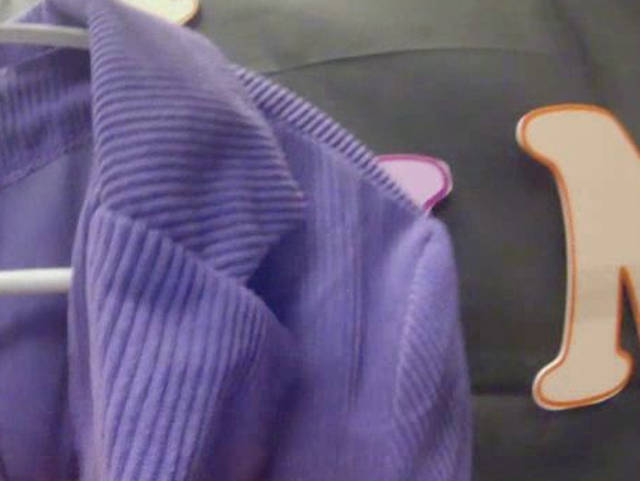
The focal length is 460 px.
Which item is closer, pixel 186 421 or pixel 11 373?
pixel 186 421

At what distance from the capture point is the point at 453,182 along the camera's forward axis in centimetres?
41.9

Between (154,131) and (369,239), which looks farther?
(369,239)

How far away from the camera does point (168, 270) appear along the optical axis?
0.093 meters

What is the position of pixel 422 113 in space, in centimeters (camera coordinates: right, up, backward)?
(11.3, 14.4, -43.0)

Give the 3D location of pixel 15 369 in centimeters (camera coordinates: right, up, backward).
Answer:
(-9.0, -4.4, -10.5)

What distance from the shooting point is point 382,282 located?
0.483 ft

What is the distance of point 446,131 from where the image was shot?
0.422m

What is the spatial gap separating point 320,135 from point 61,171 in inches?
3.38

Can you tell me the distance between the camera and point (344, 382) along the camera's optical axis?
0.136m

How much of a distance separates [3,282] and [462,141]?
1.360 ft

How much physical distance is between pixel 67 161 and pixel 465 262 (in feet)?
1.214

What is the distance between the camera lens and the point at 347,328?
138 mm

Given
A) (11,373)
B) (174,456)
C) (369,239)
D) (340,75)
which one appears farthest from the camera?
(340,75)

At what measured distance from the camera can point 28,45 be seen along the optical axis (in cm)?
11.4

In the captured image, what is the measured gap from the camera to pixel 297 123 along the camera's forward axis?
0.480 feet

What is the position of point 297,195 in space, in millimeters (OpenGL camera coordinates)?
(-6, 15, -133)

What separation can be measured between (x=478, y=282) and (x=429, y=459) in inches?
11.70

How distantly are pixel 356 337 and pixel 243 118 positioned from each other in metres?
0.081

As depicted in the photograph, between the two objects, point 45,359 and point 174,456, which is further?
point 45,359

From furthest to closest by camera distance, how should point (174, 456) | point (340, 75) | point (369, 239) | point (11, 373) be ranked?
point (340, 75)
point (369, 239)
point (11, 373)
point (174, 456)

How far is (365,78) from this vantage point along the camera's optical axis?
17.61 inches

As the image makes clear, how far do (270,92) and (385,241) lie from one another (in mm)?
68
